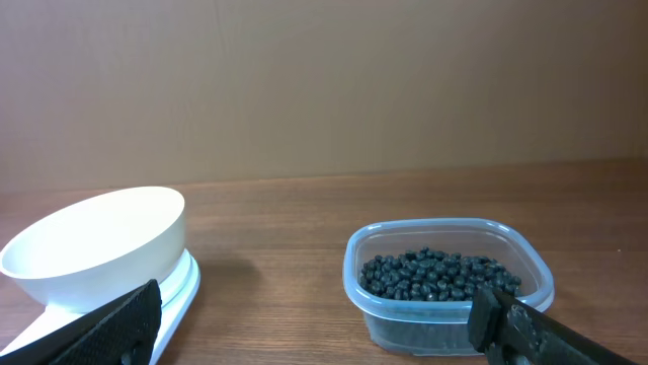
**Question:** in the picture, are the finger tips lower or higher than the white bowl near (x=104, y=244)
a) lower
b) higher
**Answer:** a

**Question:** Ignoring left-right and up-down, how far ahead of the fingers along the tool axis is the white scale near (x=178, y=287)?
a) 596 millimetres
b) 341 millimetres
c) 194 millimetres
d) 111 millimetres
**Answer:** c

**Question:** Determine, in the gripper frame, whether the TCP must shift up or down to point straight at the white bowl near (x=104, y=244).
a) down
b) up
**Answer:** a

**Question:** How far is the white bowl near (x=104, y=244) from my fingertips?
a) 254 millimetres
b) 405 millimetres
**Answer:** b

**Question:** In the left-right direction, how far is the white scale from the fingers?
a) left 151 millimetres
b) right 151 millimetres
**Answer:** a

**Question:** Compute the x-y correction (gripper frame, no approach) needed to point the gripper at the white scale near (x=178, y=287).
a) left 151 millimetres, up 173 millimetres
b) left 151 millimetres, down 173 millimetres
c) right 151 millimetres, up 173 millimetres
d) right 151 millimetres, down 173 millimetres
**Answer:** b

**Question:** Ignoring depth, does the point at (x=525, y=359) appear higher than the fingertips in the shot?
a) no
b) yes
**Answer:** a

